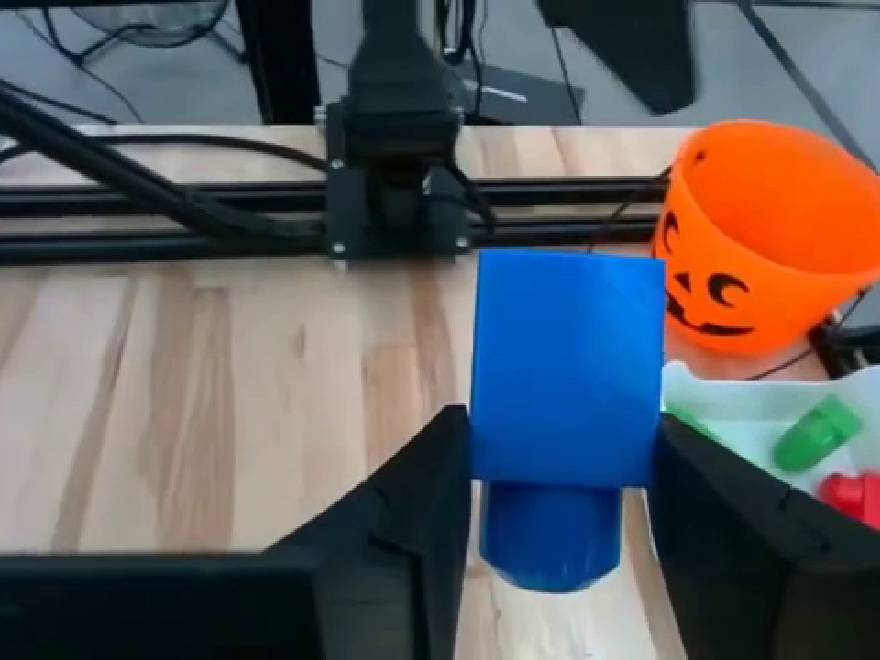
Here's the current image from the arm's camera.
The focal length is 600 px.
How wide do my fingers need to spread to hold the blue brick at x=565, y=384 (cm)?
3.0 cm.
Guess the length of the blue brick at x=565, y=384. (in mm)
57 mm.
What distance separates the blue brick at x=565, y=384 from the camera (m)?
0.097 m.
